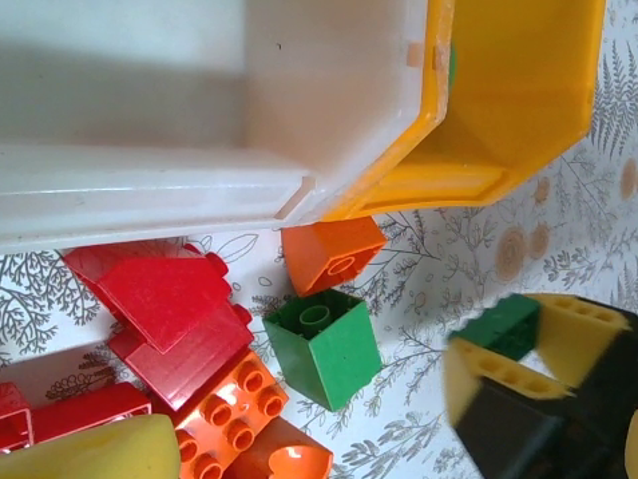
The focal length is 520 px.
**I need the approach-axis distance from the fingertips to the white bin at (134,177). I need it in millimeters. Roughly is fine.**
56mm

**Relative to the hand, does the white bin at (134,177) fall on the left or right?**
left

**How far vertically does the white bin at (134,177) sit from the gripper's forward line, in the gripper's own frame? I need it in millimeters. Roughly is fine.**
up 30mm

